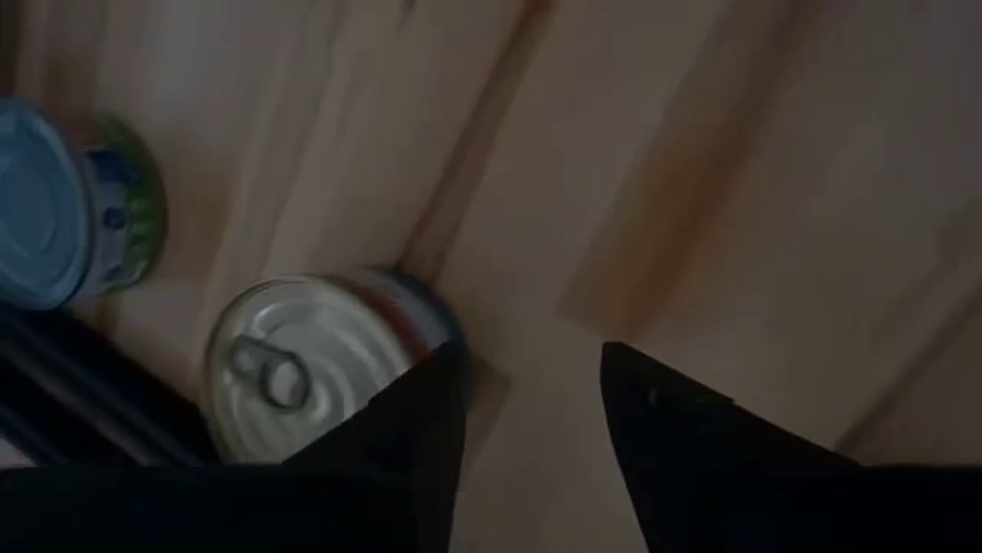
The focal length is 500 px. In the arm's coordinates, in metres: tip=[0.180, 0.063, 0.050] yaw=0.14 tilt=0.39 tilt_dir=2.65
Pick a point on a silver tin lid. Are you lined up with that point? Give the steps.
Silver tin lid: at (304, 355)
Spot straight below the gripper: (576, 323)
Error right in the picture ≈ -0.071 m
Error up in the picture ≈ -0.006 m
Picture right, in the arm's axes = (cos(yaw), sin(yaw)) = (cos(0.14), sin(0.14)) = (0.990, 0.140)
Picture up, in the arm's axes = (-sin(yaw), cos(yaw)) = (-0.140, 0.990)
Move = error right * picture right + error up * picture up = -0.071 * (0.990, 0.140) + (-0.006) * (-0.140, 0.990) = (-0.069, -0.016) m
New position = tip + move = (0.180, 0.063) + (-0.069, -0.016) = (0.111, 0.047) m
Length of the move = sqrt((-0.069)^2 + (-0.016)^2) = 0.071 m
Lined up (within 0.02 m)? 0.071 >= 0.02, so no
